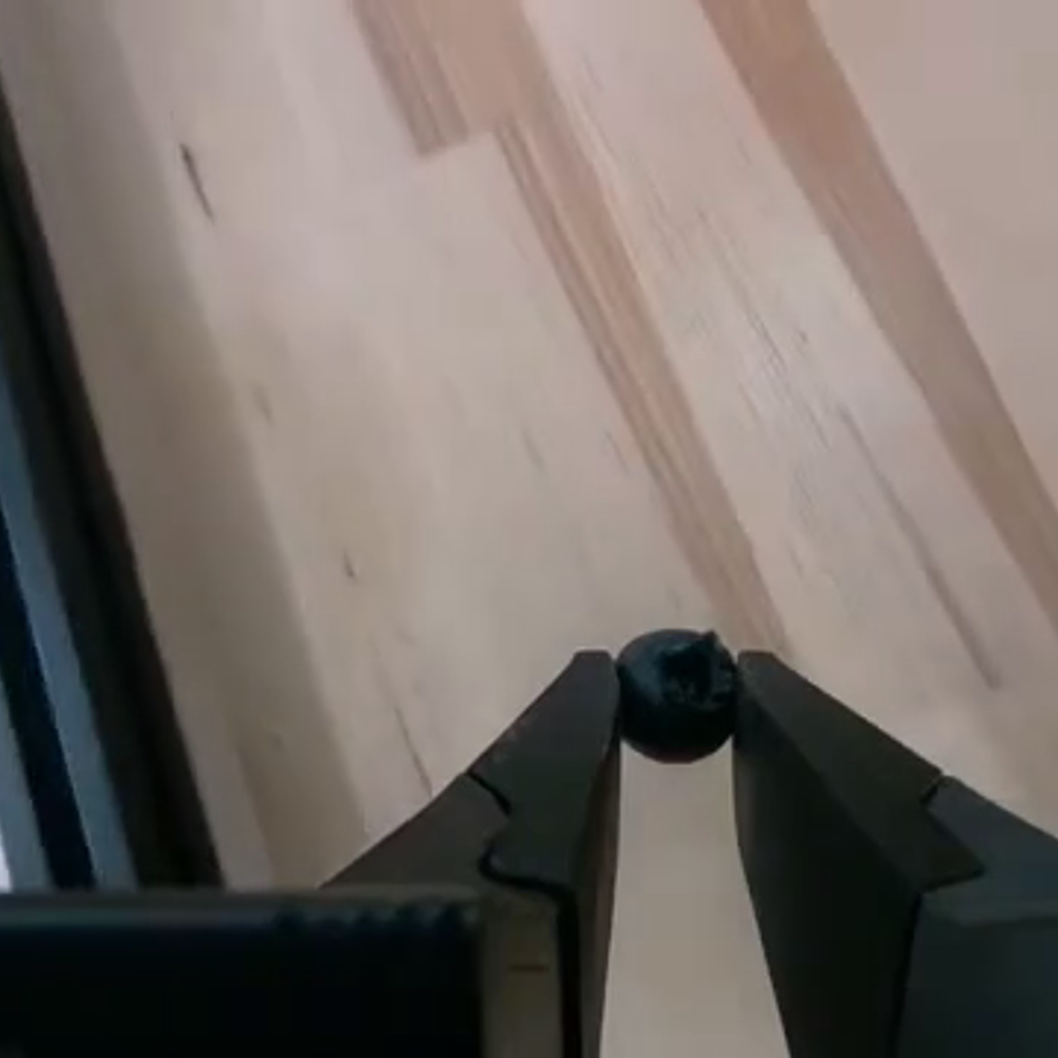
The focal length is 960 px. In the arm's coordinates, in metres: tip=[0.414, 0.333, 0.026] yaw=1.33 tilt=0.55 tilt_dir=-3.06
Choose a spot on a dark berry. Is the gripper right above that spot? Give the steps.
Dark berry: pixel (677, 692)
Going straight down, the gripper lands at: (690, 703)
Error right in the picture ≈ -0.001 m
Error up in the picture ≈ 0.001 m
Picture right, in the arm's axes = (cos(yaw), sin(yaw)) = (cos(1.33), sin(1.33)) = (0.238, 0.971)
Picture up, in the arm's axes = (-sin(yaw), cos(yaw)) = (-0.971, 0.238)
Move = error right × picture right + error up × picture up = -0.001 × (0.238, 0.971) + 0.001 × (-0.971, 0.238) = (-0.001, -0.001) m
Target = tip + move = (0.414, 0.333) + (-0.001, -0.001) = (0.413, 0.332) m
Distance to move = √((-0.001)² + (-0.001)²) = 0.001 m
Lined up (within 0.02 m)? 0.001 < 0.02, so yes
